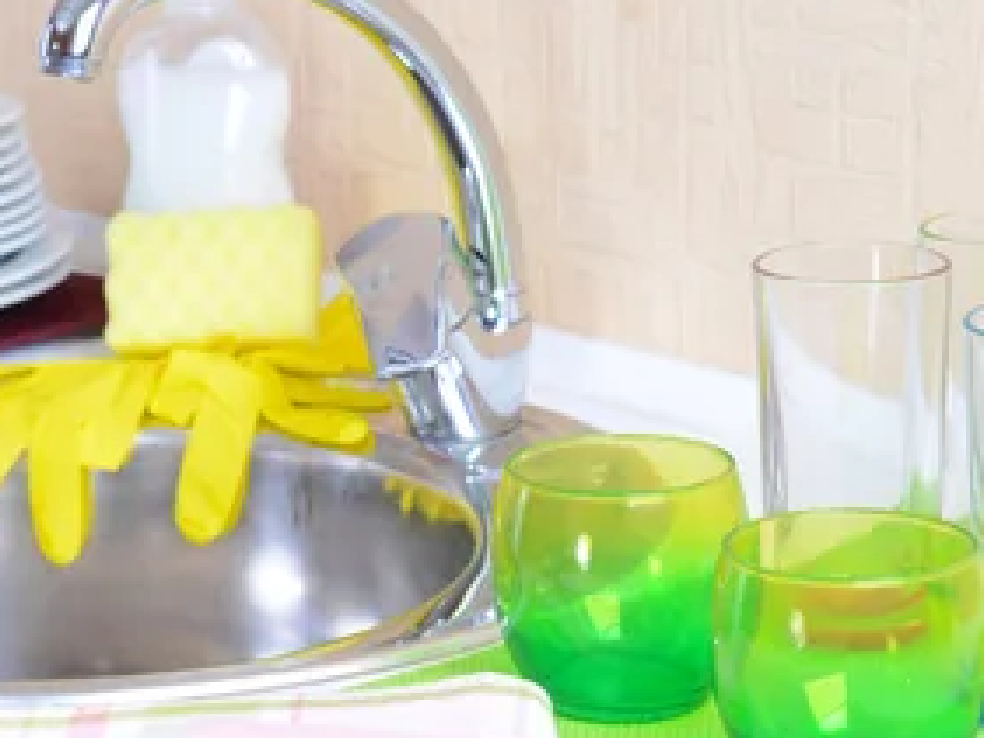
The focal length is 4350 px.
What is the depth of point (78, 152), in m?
2.017
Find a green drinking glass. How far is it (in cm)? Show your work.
Pixel: (614, 568)
Opposite edges: (607, 718), (621, 435)
Apparent size = √((621 - 607)² + (718 - 435)²) = 283 px
Actual size ≈ 9.0 cm
Depth = focal length × actual size / apparent size = 4350 × 9.0 / 283 = 138.3 cm
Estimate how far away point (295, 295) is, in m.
1.751
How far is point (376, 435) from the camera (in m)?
1.701
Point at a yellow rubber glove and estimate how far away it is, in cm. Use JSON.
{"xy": [113, 417], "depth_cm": 169.4}
